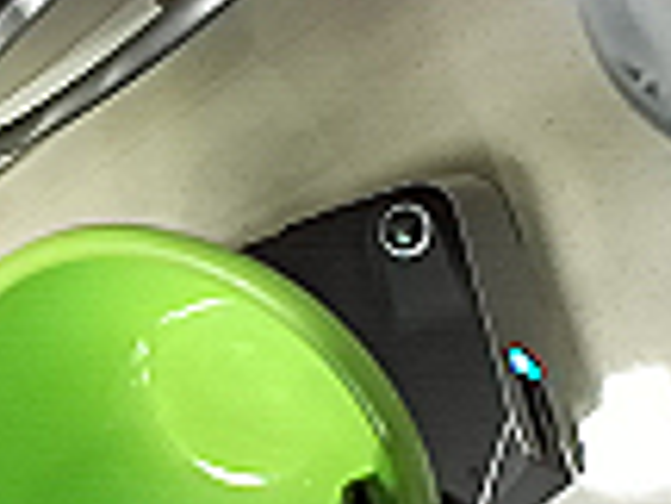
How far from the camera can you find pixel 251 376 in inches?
7.01

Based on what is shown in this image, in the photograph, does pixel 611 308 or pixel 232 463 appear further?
pixel 611 308

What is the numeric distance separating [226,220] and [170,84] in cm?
35.0

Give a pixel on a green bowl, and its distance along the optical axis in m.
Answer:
(164, 407), 0.186 m

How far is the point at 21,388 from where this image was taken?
0.17 m

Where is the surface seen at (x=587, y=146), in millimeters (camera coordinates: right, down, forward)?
(339, -143, 774)

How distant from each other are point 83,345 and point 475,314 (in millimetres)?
417

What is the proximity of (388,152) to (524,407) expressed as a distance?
508 mm

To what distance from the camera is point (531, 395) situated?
1.783 ft

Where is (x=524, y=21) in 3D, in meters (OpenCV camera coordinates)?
(0.275, -0.336, 0.829)

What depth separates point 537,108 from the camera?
31.91 inches

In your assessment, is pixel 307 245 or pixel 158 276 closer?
pixel 158 276

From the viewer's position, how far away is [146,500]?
17.5cm

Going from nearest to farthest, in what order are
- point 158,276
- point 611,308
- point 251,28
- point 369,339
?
point 158,276 → point 369,339 → point 611,308 → point 251,28

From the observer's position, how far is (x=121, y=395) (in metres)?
0.18

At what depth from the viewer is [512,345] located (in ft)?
1.82

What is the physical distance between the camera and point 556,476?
55.0 cm

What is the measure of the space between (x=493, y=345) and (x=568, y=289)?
0.992ft
